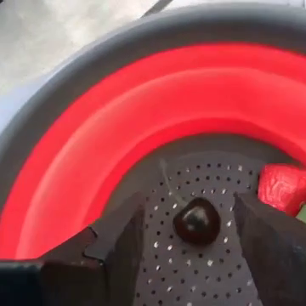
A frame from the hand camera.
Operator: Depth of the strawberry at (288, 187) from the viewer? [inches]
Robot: The strawberry at (288, 187) sits about 5.2 in away.
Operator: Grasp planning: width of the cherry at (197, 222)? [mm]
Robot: 24 mm or so.
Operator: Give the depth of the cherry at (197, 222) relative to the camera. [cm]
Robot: The depth is 15.2 cm.
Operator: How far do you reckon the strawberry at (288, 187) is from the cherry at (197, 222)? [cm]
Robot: ~5.1 cm
